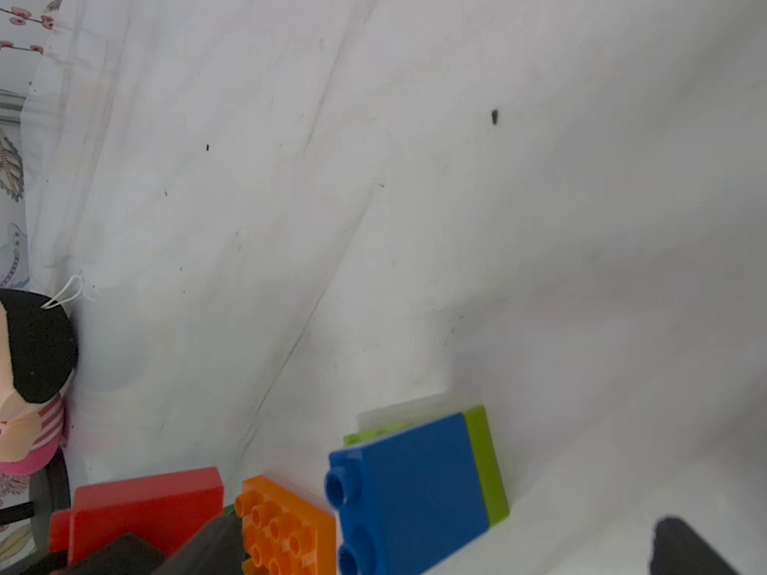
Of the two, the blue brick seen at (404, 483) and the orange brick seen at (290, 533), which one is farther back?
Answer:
The farther one is the orange brick.
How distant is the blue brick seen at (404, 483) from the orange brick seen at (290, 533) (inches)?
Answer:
Around 4.7 in.
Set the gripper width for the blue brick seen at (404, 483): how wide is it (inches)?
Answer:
1.5 in or so.
